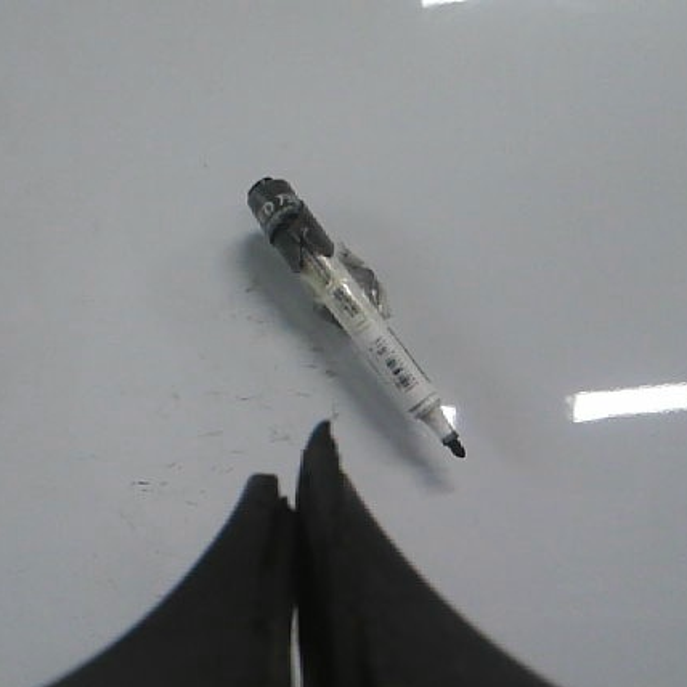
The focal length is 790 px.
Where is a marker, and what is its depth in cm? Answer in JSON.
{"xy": [352, 315], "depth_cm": 31.4}
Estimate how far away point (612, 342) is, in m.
0.327
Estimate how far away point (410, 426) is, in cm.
32.9
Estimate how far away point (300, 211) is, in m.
0.320
